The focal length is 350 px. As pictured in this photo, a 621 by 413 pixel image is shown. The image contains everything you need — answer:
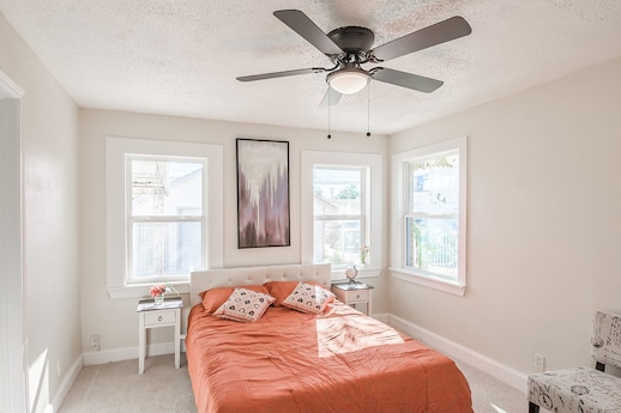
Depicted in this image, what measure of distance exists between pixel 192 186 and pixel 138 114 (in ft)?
2.98

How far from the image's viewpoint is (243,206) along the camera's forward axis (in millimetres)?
4002

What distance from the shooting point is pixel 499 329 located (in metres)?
3.23

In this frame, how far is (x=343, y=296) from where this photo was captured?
412 centimetres

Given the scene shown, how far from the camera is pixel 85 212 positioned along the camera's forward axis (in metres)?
3.44

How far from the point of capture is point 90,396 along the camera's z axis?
2.79 metres

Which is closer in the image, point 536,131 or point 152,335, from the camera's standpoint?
point 536,131

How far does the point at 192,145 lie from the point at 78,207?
1.27 meters

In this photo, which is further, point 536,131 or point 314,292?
point 314,292

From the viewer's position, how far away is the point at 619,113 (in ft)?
8.06

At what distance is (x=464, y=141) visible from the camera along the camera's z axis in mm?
3622

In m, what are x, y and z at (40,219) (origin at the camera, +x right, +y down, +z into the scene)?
(-1.83, 0.09, 2.33)

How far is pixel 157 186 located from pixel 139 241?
0.62m

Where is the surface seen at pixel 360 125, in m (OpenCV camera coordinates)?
(0.58, -0.96, 4.22)

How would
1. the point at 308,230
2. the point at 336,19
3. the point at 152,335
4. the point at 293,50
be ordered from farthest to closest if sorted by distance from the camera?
the point at 308,230
the point at 152,335
the point at 293,50
the point at 336,19

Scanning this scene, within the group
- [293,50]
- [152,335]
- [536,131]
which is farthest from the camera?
[152,335]

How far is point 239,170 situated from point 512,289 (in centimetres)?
294

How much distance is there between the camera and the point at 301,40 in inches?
82.7

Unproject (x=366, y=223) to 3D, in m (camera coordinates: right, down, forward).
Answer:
(0.74, 0.23, 4.73)

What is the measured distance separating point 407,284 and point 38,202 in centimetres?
383

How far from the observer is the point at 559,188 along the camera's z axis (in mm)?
2794

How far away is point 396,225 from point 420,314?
1132 millimetres

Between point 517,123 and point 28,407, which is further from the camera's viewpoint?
point 517,123
